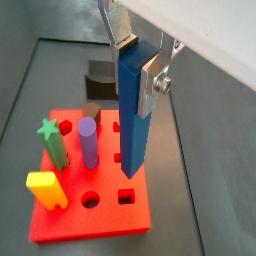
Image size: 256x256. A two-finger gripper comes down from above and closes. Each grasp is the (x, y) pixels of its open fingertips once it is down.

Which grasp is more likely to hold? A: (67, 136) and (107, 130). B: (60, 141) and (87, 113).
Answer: A

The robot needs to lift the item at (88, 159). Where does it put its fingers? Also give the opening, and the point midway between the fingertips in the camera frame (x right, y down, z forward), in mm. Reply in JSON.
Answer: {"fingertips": [[74, 141], [101, 136]], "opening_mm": 53, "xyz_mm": [-70, 14, 301]}

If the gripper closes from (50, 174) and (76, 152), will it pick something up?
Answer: No

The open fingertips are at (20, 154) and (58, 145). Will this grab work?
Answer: No

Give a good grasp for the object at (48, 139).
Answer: [[37, 149], [66, 131]]

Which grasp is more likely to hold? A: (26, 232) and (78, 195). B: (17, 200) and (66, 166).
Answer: B

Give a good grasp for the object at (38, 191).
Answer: [[21, 194], [71, 180]]

